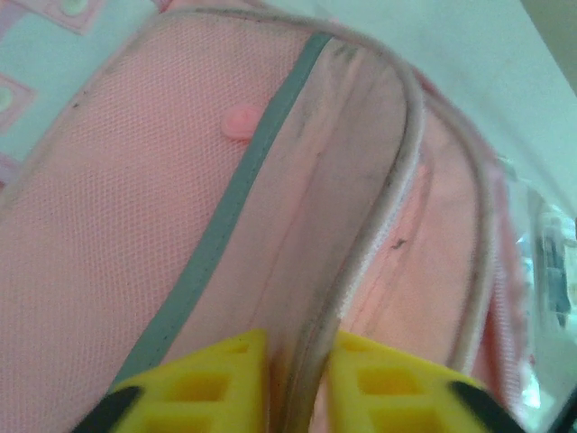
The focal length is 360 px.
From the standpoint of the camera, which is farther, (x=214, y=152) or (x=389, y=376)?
(x=214, y=152)

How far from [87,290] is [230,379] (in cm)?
8.7

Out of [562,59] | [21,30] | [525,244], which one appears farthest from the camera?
[562,59]

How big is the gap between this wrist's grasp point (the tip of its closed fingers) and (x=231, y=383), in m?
0.030

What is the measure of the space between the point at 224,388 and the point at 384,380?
0.106ft

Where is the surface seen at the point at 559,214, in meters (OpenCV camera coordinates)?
(0.303, 0.000, 0.393)

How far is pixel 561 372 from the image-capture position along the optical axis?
1.162 feet

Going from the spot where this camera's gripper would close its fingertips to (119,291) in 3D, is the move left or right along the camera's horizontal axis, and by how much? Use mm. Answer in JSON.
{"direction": "left", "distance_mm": 64}

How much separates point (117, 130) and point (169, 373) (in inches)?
4.39

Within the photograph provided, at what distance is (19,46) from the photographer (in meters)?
0.186

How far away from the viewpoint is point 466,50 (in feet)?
1.319

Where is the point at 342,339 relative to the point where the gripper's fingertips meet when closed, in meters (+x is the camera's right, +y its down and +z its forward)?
(0.011, -0.006, -0.011)

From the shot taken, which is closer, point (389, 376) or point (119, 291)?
point (389, 376)

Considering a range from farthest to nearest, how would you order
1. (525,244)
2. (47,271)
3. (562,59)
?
(562,59) → (525,244) → (47,271)

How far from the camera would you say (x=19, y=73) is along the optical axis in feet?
0.598

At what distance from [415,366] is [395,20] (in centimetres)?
39.1

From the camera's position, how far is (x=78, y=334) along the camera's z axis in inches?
4.87

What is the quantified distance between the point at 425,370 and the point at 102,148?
0.139 m

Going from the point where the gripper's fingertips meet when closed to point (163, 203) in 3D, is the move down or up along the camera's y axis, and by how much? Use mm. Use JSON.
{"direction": "up", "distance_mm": 39}

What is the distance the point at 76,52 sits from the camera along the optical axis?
189mm

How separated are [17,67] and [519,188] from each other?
44.5cm

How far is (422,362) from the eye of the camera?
7.2 cm

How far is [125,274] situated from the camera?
0.131 meters

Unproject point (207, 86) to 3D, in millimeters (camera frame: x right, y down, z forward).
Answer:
(-36, -56, 154)

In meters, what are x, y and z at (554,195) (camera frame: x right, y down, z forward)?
(0.308, -0.022, 0.406)

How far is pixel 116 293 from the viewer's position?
0.424 feet

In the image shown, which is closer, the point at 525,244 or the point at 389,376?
the point at 389,376
